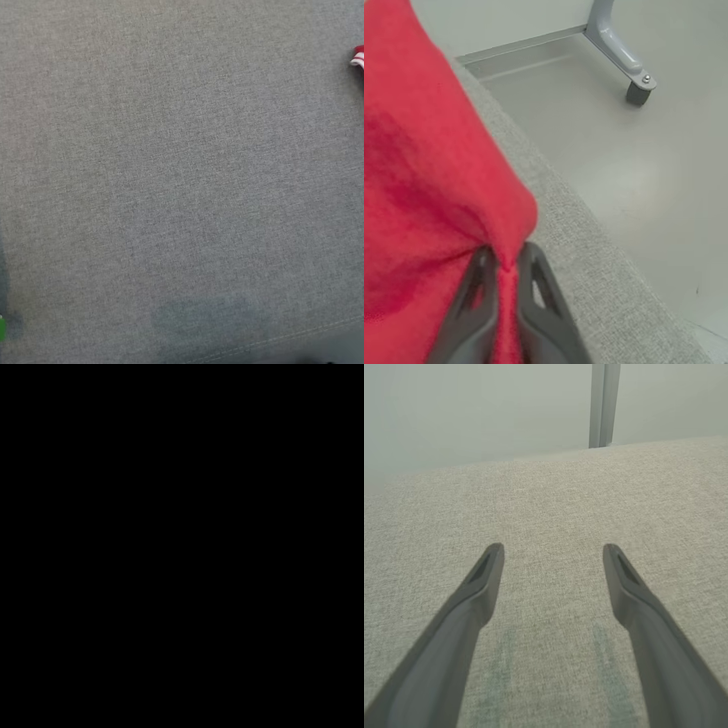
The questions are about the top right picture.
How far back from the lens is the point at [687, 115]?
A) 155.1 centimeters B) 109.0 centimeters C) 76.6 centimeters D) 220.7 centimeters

C

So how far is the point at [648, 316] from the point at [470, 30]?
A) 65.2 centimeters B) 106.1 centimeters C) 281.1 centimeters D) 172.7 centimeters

A

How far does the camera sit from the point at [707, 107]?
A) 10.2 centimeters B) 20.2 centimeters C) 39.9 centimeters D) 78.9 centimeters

D

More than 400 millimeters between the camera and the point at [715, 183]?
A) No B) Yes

B

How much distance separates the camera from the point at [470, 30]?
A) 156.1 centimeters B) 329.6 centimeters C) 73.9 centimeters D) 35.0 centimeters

C

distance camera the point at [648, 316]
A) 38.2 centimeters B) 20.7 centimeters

B

